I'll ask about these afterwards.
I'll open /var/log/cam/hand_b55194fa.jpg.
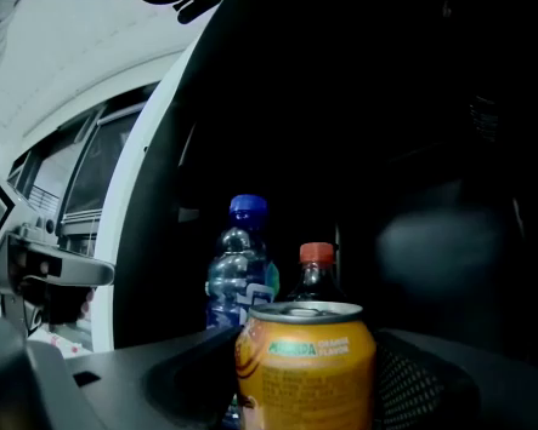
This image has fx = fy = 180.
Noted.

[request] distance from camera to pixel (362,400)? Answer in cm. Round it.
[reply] ~5 cm
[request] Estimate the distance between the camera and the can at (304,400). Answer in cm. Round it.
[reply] ~5 cm
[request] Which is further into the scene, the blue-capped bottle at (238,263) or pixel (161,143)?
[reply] Pixel (161,143)
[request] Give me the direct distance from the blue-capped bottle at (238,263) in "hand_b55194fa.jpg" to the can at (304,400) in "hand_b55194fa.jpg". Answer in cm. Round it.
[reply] ~11 cm
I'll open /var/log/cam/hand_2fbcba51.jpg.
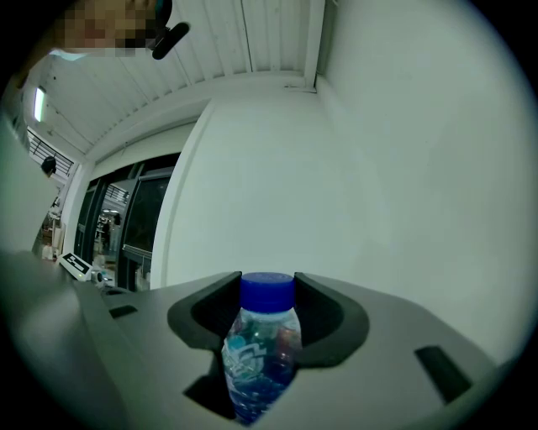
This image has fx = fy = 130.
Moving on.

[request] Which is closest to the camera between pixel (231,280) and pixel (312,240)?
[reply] Pixel (231,280)
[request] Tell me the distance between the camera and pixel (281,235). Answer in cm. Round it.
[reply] ~54 cm
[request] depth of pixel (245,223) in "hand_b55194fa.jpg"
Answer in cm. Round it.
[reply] ~17 cm
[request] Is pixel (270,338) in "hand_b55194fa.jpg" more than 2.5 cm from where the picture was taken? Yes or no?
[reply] Yes
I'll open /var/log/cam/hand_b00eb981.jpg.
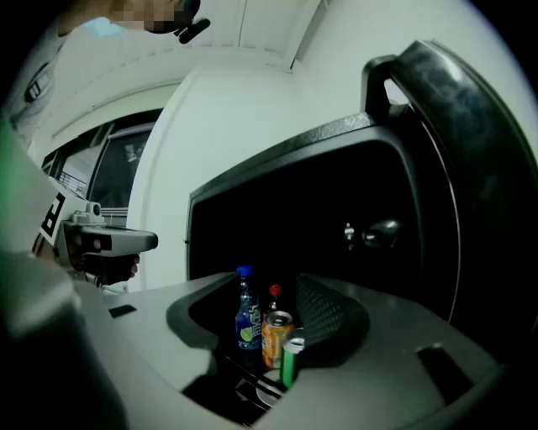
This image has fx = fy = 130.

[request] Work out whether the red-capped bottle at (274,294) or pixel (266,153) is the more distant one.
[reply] The red-capped bottle at (274,294)
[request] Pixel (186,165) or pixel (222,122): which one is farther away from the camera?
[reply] Pixel (222,122)
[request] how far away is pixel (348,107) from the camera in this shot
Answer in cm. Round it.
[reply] ~49 cm
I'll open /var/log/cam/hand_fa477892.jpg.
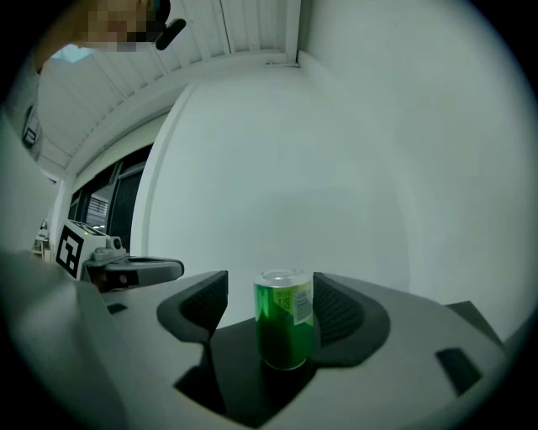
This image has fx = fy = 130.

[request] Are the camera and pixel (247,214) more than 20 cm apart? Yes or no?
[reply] Yes
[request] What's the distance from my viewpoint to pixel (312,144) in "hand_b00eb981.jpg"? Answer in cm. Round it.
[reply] ~11 cm
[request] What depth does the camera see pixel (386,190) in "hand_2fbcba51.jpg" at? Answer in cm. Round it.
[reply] ~36 cm
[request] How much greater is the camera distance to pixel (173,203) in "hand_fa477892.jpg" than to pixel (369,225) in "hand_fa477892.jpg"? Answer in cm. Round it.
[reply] ~6 cm
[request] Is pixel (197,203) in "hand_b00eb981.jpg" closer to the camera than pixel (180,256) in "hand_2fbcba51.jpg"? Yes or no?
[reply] Yes
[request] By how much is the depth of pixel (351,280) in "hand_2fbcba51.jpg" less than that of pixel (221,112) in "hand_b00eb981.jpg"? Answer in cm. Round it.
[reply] 20 cm
